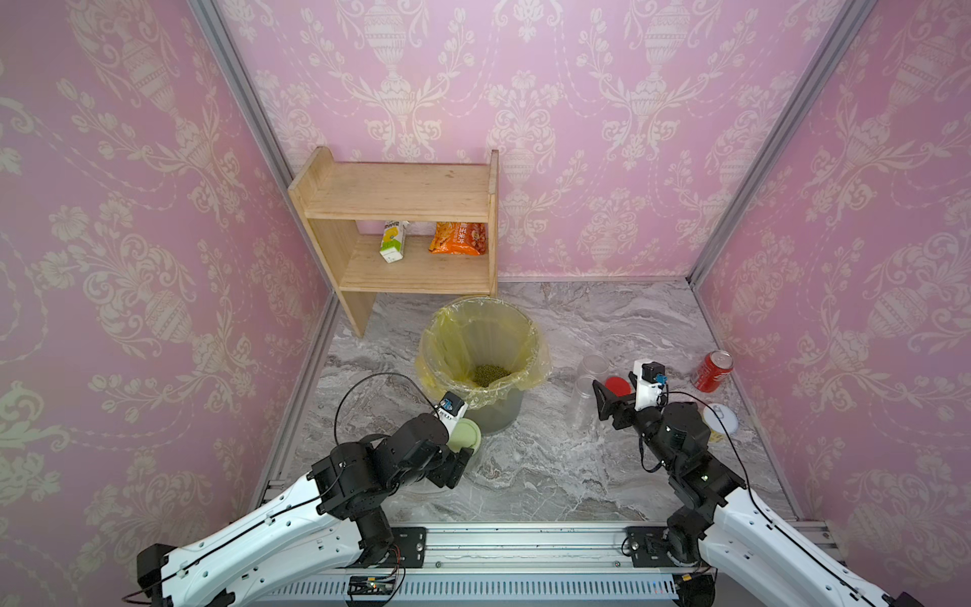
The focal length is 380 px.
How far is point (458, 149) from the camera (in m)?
0.93
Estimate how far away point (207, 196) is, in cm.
73.1
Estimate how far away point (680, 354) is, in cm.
105.1
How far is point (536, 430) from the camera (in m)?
0.91
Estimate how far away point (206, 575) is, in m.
0.42
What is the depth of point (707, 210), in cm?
105.8
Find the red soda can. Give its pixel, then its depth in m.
(715, 366), 0.900 m
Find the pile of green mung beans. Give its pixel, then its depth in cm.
(481, 373), 98.5 cm
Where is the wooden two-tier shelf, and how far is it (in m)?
(379, 228), 0.990 m
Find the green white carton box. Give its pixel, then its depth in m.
(392, 249), 0.943 m
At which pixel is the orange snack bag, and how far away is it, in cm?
(450, 238), 96.6 cm
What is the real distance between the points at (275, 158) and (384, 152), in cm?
26.0
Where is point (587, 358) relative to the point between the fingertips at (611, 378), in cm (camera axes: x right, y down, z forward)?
-2.5, -2.8, 10.8
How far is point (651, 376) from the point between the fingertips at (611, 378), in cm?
14.5
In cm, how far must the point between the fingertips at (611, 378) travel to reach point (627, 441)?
20.6
